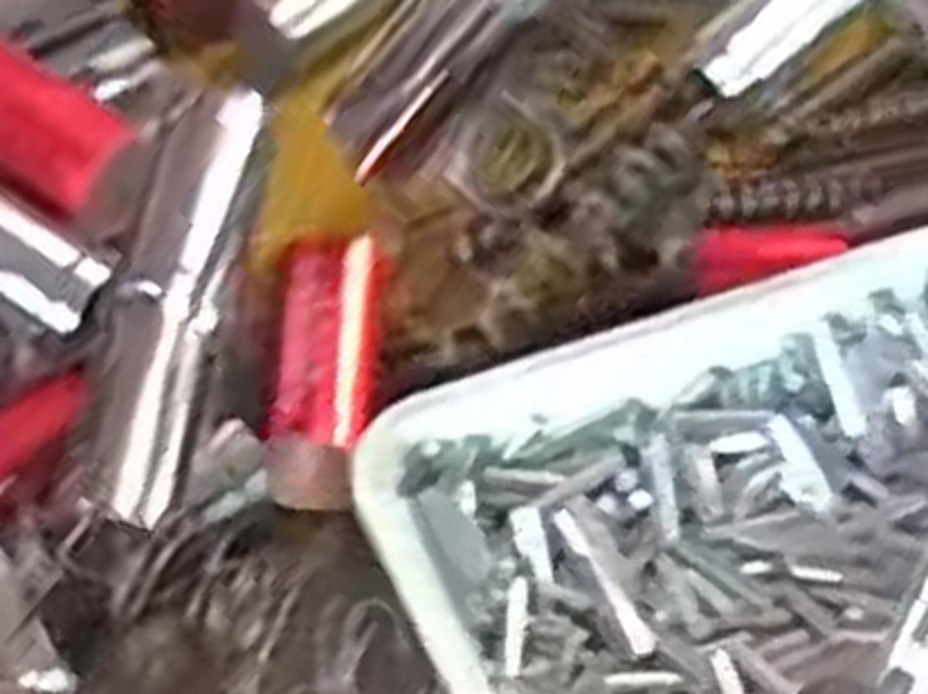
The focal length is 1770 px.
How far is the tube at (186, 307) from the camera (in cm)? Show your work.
Edges: (228, 86), (115, 527)
Actual size ~ 10.2 cm
Size in the image = sqrt((228 - 115)**2 + (527 - 86)**2) = 455 px
Distance from the camera = focal length * actual size / size in the image = 1770 * 10.2 / 455 = 39.7 cm
